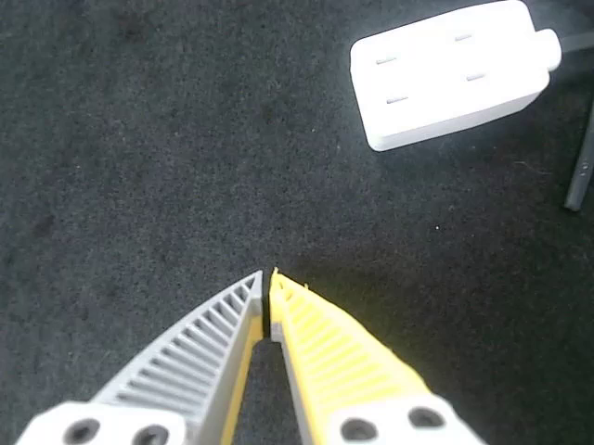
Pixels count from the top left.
distance camera to the two-slot block seen at <453, 72> - 11.6 cm
distance between the two-slot block seen at <453, 72> and the surface at <475, 109> - 1.2 cm
the surface at <29, 238> farther than the surface at <475, 109> by - 2.7 cm
straight-line distance the surface at <502, 182> to the surface at <464, 163> - 1.3 cm
Euclidean distance the surface at <120, 56> to the surface at <29, 238> - 7.0 cm
distance camera to the surface at <502, 182> - 13.2 cm
the surface at <464, 163> z distance from camera - 13.3 cm
